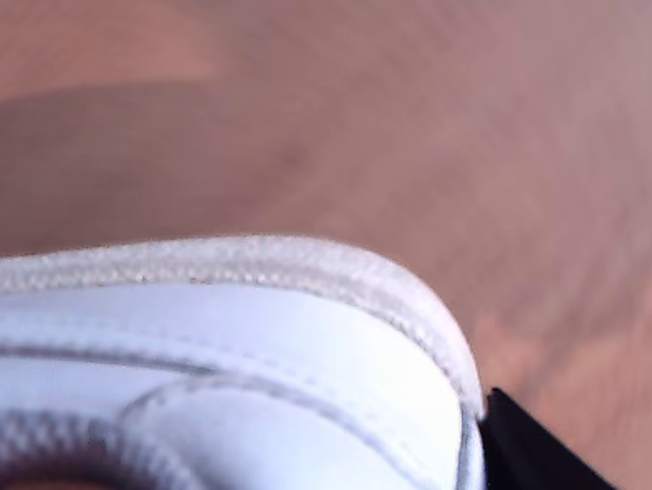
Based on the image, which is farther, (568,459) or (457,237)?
(457,237)

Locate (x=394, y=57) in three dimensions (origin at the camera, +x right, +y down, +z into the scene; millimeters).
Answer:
(16, -45, 179)

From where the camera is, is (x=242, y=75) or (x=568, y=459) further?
(x=242, y=75)

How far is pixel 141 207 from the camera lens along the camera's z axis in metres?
0.181

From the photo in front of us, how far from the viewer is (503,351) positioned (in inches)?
7.28

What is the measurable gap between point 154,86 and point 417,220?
0.224 feet

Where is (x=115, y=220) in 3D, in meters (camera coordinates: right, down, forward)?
(-0.048, -0.005, 0.180)

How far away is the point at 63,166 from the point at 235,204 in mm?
39

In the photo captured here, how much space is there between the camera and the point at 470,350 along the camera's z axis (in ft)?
0.605

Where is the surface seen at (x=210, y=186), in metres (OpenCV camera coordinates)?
(-0.027, -0.014, 0.181)

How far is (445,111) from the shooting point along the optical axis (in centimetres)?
18.0

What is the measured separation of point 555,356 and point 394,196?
0.058 m

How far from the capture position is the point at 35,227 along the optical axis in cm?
18.1

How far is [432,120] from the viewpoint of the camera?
18.0 centimetres

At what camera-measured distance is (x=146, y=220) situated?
0.592 feet

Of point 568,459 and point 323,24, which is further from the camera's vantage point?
point 323,24

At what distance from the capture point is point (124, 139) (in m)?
0.180

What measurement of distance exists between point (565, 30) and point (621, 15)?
0.015m

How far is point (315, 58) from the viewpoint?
179mm

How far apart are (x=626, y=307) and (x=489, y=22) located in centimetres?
7.9

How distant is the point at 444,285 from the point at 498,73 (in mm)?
53
